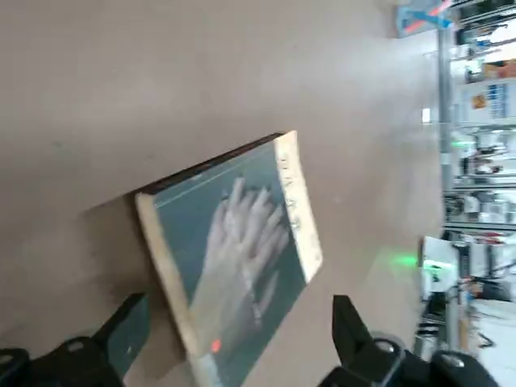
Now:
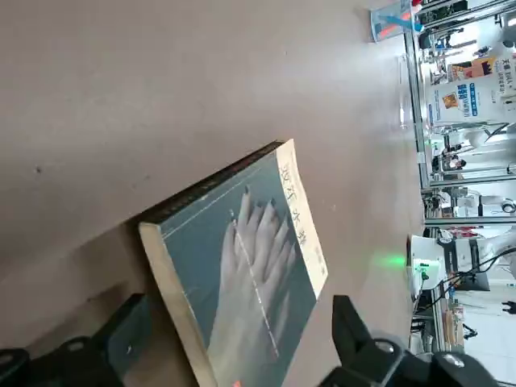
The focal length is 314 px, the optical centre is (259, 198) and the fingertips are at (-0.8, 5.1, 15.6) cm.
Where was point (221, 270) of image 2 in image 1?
[208, 241]
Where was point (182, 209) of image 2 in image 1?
[176, 184]
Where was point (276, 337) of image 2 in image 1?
[261, 309]
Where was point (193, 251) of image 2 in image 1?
[183, 221]
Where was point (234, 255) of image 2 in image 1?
[222, 230]
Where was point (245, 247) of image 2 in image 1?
[235, 224]
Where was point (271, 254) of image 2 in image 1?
[262, 234]
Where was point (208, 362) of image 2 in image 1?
[190, 320]
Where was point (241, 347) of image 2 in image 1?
[223, 312]
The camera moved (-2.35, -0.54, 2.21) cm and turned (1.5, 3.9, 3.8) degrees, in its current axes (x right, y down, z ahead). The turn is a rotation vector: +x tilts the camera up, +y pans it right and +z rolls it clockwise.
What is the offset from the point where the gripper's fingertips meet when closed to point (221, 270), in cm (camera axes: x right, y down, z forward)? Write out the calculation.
Same point in image 1: (208, 241)
Lens distortion: small
Without the rotation = (208, 241) rotated by (-1.5, -3.9, -3.8) degrees = (189, 254)
Parallax in x = 189 - 221 = -32 px
Pixels from centre = 189 - 259 = -70 px
Depth = (focal length × move right - pixels from centre × move ahead) / parallax = (314 × (-2.35) - (-70) × 2.21) / (-32) = (-737.9 - (-154.7)) / (-32) = -583.2 / (-32) = 18.2 cm
Right of the camera = (x - centre x) × depth / focal length = (221 - 259) × 18.2 / 314 = -2.2 cm
Down from the camera = (y - centre y) × depth / focal length = (270 - 198) × 18.2 / 314 = 4.2 cm
Offset = (right, down, depth) - fingertips = (-2.2, 4.2, 18.2) - (-0.8, 5.1, 15.6) = (-1.4, -0.9, 2.6) cm
Between the fingers? no
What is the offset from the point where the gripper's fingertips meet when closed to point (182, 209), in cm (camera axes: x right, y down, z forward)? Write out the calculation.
Same point in image 1: (176, 184)
Lens distortion: small
Without the rotation = (176, 184) rotated by (-1.5, -3.9, -3.8) degrees = (152, 198)
Parallax in x = 152 - 182 = -30 px
Pixels from centre = 152 - 259 = -107 px
Depth = (focal length × move right - pixels from centre × move ahead) / parallax = (314 × (-2.35) - (-107) × 2.21) / (-30) = (-737.9 - (-236.47)) / (-30) = -501.43 / (-30) = 16.7 cm
Right of the camera = (x - centre x) × depth / focal length = (182 - 259) × 16.7 / 314 = -4.1 cm
Down from the camera = (y - centre y) × depth / focal length = (209 - 198) × 16.7 / 314 = 0.6 cm
Offset = (right, down, depth) - fingertips = (-4.1, 0.6, 16.7) - (-0.8, 5.1, 15.6) = (-3.3, -4.5, 1.1) cm
Between the fingers? no
